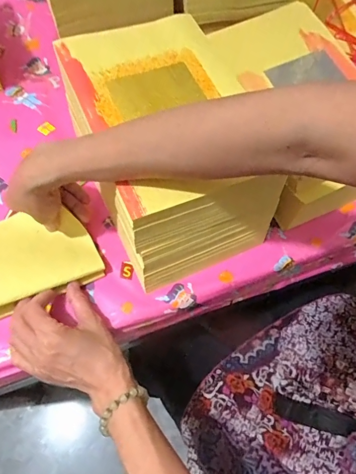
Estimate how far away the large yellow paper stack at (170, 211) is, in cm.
43.0
